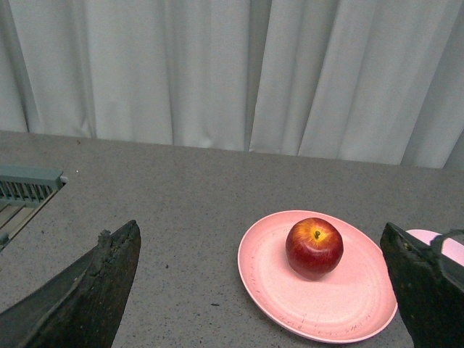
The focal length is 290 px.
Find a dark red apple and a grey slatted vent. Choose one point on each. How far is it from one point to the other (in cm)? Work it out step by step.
Dark red apple: pixel (314, 246), depth: about 39.1 cm
Grey slatted vent: pixel (29, 184), depth: about 60.6 cm
Gap across the image: about 54.5 cm
Depth gap = 60.6 - 39.1 = 21.5 cm
Distance = sqrt(gap across the image^2 + depth gap^2) = sqrt(54.5^2 + 21.5^2) = 58.6 cm
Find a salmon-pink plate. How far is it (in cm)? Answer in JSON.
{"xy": [280, 289], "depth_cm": 40.5}
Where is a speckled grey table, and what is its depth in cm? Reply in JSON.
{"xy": [166, 188], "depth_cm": 59.8}
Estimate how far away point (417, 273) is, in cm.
8.1
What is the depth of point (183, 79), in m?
0.67
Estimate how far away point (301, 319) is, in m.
0.37
